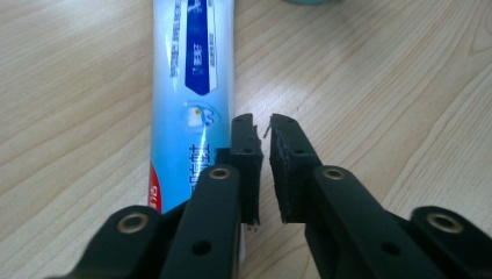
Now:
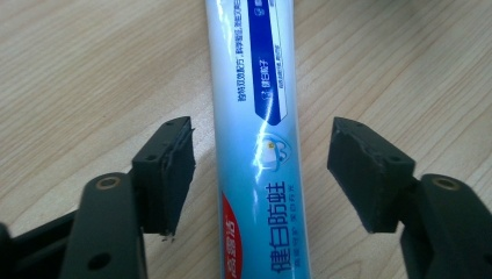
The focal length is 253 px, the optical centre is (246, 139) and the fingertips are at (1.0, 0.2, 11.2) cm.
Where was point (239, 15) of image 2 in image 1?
[179, 12]
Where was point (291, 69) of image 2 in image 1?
[226, 53]
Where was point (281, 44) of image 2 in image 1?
[216, 33]
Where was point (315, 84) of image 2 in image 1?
[258, 76]
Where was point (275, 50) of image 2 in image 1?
[209, 37]
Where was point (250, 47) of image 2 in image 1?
[185, 35]
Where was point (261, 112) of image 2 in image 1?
[191, 85]
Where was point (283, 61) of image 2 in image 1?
[217, 45]
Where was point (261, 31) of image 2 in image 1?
[198, 24]
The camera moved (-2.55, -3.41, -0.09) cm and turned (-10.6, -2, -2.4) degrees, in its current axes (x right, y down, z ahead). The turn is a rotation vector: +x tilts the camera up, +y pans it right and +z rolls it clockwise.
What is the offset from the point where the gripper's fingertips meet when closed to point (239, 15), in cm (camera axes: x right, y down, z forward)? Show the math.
Same point in image 1: (179, 12)
Lens distortion: small
Corrected for the turn = (179, 12) rotated by (10.6, 2, 2.4) degrees = (188, -55)
Disparity in y = -55 − 15 = -70 px
Pixels from centre = -55 − 139 = -194 px
Depth = (focal length × move down − pixels from centre × move ahead) / disparity = (253 × (-3.41) − (-194) × (-0.09)) / (-70) = (-862.73 − 17.46) / (-70) = -880.19 / (-70) = 12.6 cm
Right of the camera = (x − centre x) × depth / focal length = (239 − 246) × 12.6 / 253 = -0.3 cm
Down from the camera = (y − centre y) × depth / focal length = (15 − 139) × 12.6 / 253 = -6.2 cm
Offset = (right, down, depth) − fingertips = (-0.3, -6.2, 12.6) − (1.0, 0.2, 11.2) = (-1.3, -6.4, 1.4) cm
Between the fingers? no
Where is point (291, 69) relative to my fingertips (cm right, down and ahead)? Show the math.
Same point in image 1: (226, 53)
Lens distortion: small
Corrected for the turn = (226, 53) rotated by (10.6, 2, 2.4) degrees = (239, -4)
Disparity in y = -4 − 69 = -73 px
Pixels from centre = -4 − 139 = -143 px
Depth = (focal length × move down − pixels from centre × move ahead) / disparity = (253 × (-3.41) − (-143) × (-0.09)) / (-73) = (-862.73 − 12.87) / (-73) = -875.6 / (-73) = 12.0 cm
Right of the camera = (x − centre x) × depth / focal length = (291 − 246) × 12.0 / 253 = 2.1 cm
Down from the camera = (y − centre y) × depth / focal length = (69 − 139) × 12.0 / 253 = -3.3 cm
Offset = (right, down, depth) − fingertips = (2.1, -3.3, 12.0) − (1.0, 0.2, 11.2) = (1.1, -3.5, 0.8) cm
Between the fingers? no
